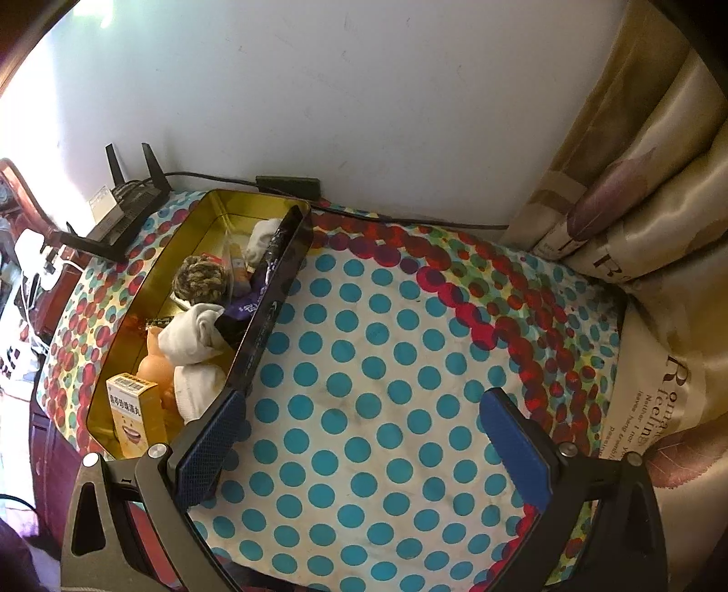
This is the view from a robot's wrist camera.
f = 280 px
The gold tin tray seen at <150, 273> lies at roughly 249 millimetres from the camera.
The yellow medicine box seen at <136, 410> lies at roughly 166 millimetres from the camera.
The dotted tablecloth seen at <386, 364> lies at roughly 270 millimetres from the camera.
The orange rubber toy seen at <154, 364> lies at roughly 207 millimetres from the camera.
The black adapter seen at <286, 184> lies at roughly 357 millimetres from the camera.
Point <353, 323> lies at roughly 288 millimetres from the camera.
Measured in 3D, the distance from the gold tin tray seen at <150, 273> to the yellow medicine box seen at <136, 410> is 159 millimetres.
